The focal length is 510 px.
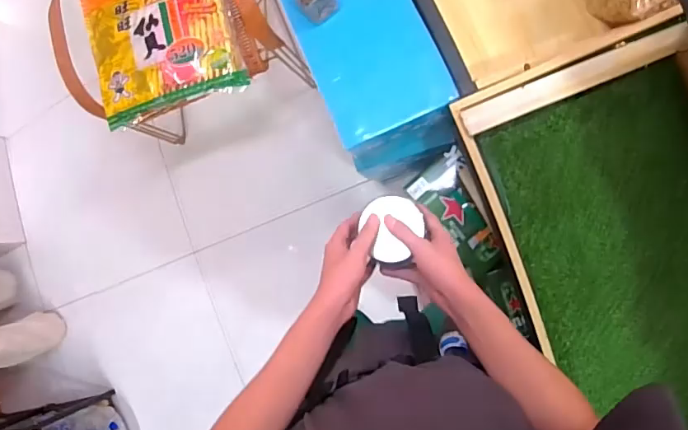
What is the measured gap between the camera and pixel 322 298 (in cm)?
56.7

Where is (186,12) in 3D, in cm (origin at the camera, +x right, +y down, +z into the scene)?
(-38.6, -49.8, 113.8)

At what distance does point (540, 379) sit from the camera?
47.3cm

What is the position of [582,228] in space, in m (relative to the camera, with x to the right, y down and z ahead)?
(0.445, 0.028, 0.874)

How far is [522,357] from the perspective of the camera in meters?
0.494

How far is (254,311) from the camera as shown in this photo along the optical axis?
1721mm

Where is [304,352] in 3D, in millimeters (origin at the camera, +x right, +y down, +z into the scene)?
(-42, 149, 534)

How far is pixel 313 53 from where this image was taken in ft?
3.143

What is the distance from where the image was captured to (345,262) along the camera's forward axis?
0.596m

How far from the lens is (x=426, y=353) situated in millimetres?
594

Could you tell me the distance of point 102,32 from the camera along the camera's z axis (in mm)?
1165

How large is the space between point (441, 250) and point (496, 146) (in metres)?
0.357

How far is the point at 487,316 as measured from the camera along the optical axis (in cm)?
53.4
